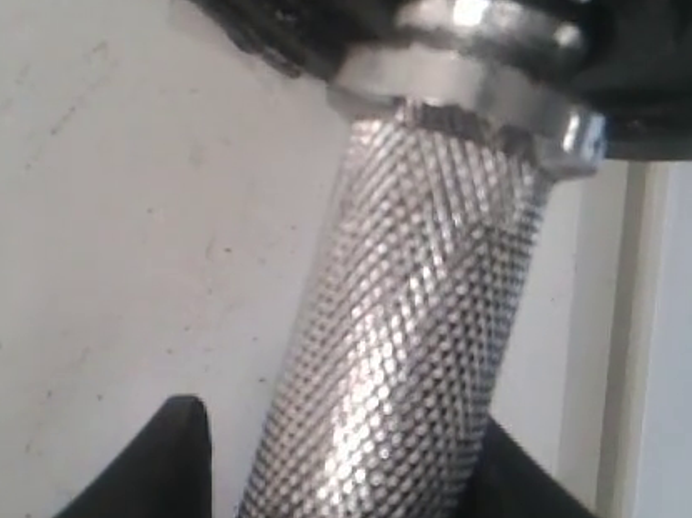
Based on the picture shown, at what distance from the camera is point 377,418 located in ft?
0.27

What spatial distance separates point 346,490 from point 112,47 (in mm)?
77

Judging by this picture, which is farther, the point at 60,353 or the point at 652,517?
the point at 652,517

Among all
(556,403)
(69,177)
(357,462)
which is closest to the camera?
(357,462)

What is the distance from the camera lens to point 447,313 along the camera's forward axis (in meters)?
0.08

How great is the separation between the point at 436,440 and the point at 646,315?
147mm

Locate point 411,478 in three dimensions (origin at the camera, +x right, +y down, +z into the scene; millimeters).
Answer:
(6, 22, 83)

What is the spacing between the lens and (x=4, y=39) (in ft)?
0.37

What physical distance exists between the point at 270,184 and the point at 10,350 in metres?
0.05

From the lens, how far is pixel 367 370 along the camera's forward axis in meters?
0.08

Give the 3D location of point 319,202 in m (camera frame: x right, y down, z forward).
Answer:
(-0.005, -0.010, 0.149)

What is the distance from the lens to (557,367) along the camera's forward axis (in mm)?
191

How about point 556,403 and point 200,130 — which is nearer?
point 200,130

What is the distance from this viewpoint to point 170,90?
0.426ft

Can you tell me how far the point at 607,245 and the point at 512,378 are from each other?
0.04 metres

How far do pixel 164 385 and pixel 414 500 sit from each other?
0.06 metres

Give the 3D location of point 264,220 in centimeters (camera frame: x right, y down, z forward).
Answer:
(-1.4, -0.7, 14.3)

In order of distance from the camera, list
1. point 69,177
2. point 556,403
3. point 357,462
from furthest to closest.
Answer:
point 556,403 → point 69,177 → point 357,462

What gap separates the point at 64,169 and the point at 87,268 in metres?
0.02

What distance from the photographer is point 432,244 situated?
0.267ft

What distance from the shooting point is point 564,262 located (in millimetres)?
191

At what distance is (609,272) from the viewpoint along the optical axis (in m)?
0.20

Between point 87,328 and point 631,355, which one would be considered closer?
point 87,328
